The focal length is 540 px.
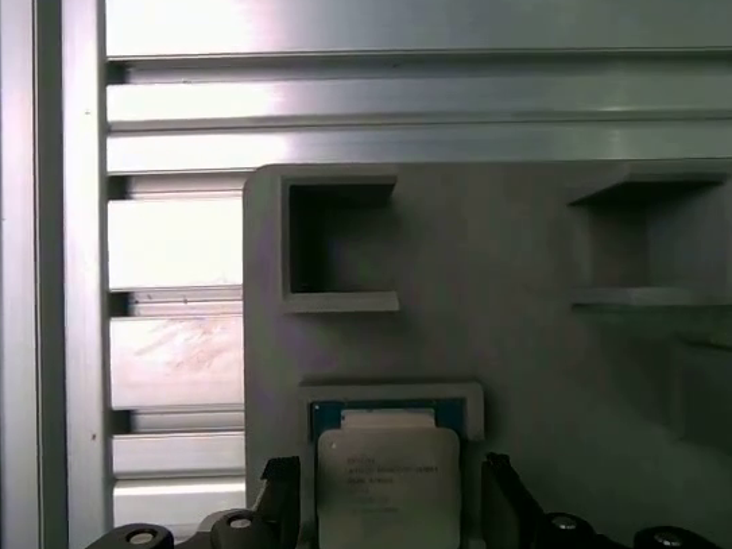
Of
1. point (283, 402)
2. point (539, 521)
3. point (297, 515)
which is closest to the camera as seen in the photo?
point (539, 521)

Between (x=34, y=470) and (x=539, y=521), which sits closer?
(x=539, y=521)

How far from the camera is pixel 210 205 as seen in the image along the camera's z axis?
0.182 meters

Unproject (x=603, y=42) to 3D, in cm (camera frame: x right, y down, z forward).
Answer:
(8.4, -8.2, 18.8)

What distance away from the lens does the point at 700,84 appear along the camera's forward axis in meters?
0.189

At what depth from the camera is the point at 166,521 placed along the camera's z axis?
17.9 centimetres

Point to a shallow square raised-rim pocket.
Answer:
(475,405)

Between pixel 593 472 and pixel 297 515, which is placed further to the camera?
pixel 593 472

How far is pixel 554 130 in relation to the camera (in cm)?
18.7

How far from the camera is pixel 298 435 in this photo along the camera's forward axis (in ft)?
0.534

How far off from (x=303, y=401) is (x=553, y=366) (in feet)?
0.271

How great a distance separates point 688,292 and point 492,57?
0.101 m

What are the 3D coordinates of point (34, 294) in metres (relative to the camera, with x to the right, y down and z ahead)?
(-0.112, 0.007, 0.178)

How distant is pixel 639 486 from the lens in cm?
17.9

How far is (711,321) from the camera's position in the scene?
181 mm

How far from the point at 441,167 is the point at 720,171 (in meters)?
0.079

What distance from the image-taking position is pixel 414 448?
16.0cm

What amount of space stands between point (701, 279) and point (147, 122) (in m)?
0.182
